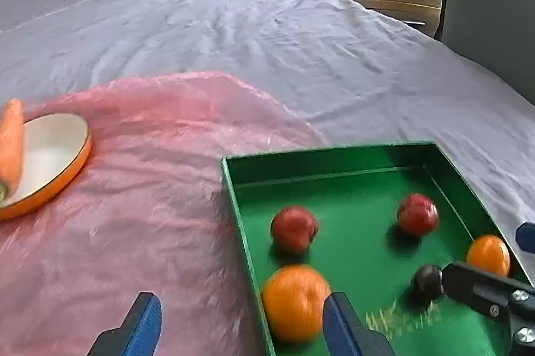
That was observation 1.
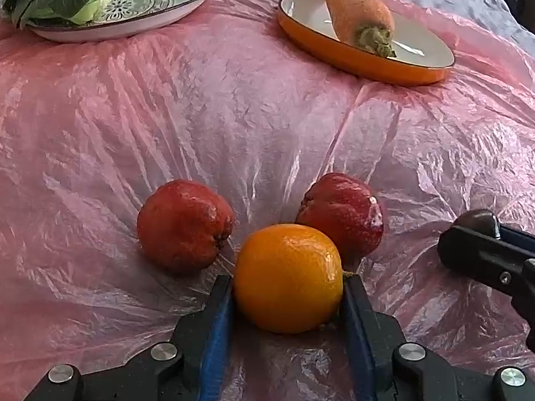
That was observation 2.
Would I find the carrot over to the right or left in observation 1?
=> Left.
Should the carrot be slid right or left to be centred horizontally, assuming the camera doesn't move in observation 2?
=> Left.
